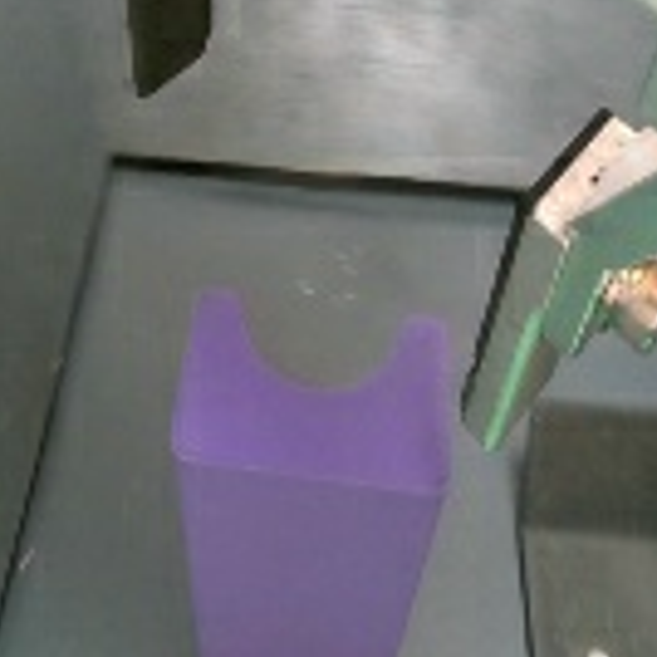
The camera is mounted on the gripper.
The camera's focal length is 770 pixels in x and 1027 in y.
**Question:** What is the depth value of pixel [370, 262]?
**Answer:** Approximately 39.3 cm

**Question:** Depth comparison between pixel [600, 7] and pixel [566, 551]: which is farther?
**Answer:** Pixel [600, 7]

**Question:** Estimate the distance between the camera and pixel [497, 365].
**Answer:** Approximately 13.3 cm

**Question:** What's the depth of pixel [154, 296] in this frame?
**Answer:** Approximately 37.1 cm

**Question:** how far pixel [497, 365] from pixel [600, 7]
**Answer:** Approximately 32.0 cm

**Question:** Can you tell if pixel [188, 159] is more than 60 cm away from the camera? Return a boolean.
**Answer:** False

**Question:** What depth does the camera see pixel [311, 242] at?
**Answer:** Approximately 39.6 cm

